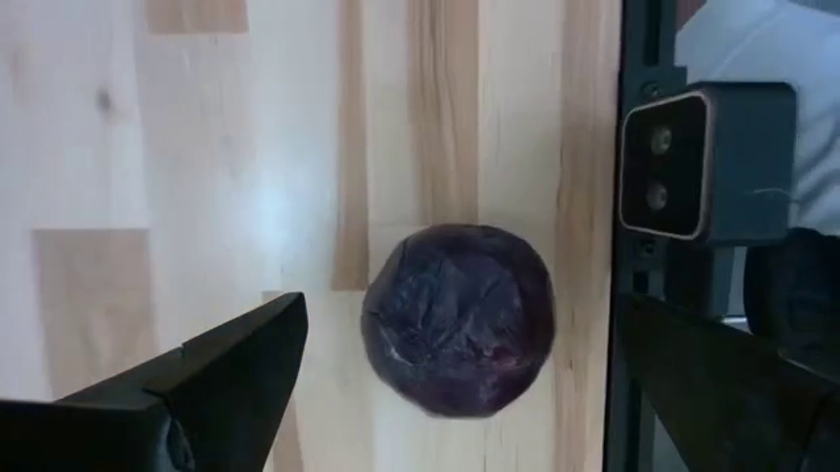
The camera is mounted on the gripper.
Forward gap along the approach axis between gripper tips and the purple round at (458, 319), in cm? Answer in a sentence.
In the pointing direction, the distance still to close between the jaws and the purple round at (458, 319) is 0.8 cm.

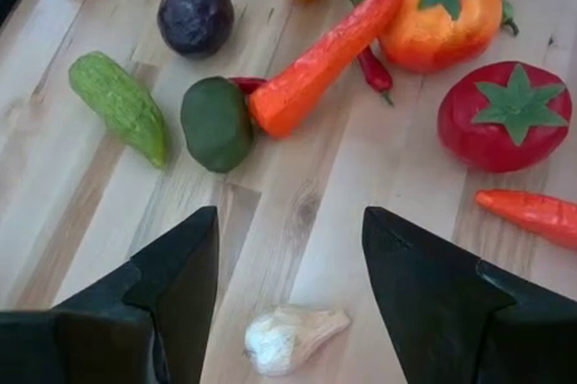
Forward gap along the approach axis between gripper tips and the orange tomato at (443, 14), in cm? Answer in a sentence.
In the pointing direction, the distance still to close between the jaws and the orange tomato at (443, 14) is 18.3 cm.

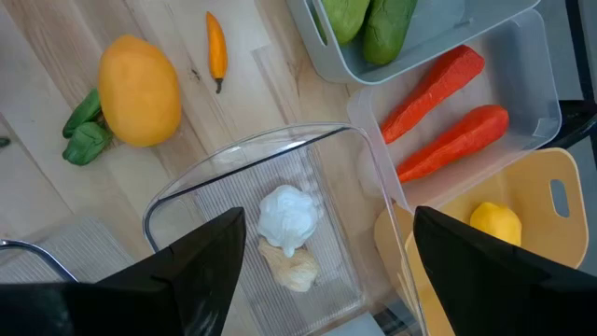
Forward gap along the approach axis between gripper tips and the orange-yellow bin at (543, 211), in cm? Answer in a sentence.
In the pointing direction, the distance still to close between the jaws and the orange-yellow bin at (543, 211) is 20.7 cm.

